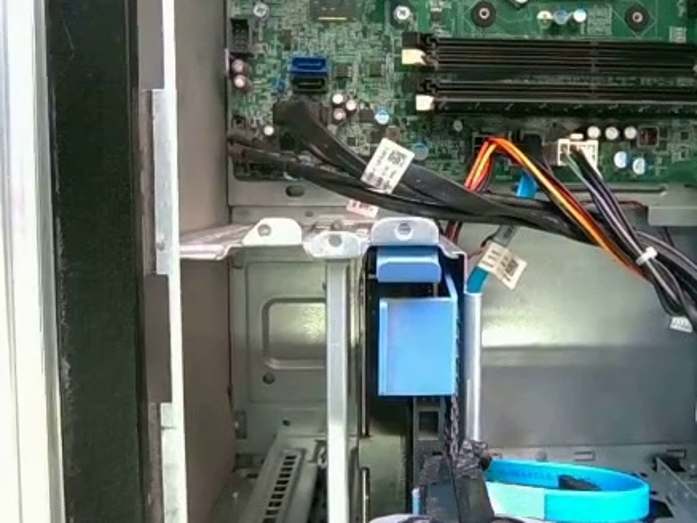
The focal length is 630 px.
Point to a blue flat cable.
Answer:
[563, 495]

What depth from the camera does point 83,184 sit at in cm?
14.9

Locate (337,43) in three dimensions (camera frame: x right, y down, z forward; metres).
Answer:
(-0.005, -0.102, 0.294)

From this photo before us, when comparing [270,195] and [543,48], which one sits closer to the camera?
[543,48]

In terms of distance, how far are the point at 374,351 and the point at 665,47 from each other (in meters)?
0.222

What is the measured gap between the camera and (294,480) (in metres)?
0.287

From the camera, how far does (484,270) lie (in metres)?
0.268

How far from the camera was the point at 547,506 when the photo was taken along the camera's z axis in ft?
0.527

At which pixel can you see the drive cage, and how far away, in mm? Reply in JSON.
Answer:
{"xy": [278, 324], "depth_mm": 325}

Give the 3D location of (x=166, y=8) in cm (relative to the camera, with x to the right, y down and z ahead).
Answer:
(-4.2, -5.9, 15.0)

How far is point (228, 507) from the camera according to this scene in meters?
0.275

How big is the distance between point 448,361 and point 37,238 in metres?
0.246

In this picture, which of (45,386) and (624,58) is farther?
(45,386)

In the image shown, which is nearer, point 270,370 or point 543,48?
point 543,48

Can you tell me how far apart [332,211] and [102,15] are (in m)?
0.179

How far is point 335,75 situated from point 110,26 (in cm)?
16.0

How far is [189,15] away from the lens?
24.3 cm

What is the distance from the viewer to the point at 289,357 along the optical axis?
1.070 ft

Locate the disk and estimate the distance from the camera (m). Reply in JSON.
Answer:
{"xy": [417, 324], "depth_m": 0.167}

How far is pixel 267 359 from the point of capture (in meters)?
0.326

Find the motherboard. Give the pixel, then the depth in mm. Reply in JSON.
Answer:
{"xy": [541, 5], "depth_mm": 287}
